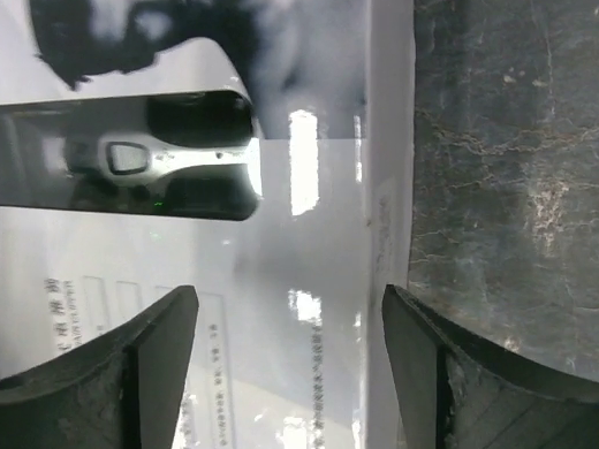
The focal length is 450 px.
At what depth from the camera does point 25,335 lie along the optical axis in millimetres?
222

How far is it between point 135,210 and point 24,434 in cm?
13.2

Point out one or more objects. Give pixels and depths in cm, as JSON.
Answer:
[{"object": "box", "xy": [297, 246], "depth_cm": 15.3}]

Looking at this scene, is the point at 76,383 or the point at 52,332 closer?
the point at 76,383

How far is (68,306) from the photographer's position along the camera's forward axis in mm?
206

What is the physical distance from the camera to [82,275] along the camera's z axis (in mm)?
197

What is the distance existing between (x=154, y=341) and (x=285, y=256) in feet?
0.202

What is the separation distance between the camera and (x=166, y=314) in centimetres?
11.5

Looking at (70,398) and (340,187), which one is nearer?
(70,398)

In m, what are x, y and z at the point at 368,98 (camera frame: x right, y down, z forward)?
(0.020, -0.037, 0.133)

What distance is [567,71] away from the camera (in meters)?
0.165

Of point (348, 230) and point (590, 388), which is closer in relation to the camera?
point (590, 388)

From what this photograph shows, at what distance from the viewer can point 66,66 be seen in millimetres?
173

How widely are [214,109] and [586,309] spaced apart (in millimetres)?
164

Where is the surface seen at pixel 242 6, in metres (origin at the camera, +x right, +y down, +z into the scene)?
(-0.018, -0.068, 0.141)

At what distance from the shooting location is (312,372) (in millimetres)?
163

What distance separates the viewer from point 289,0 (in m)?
0.135

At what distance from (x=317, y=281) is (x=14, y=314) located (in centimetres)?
16.5
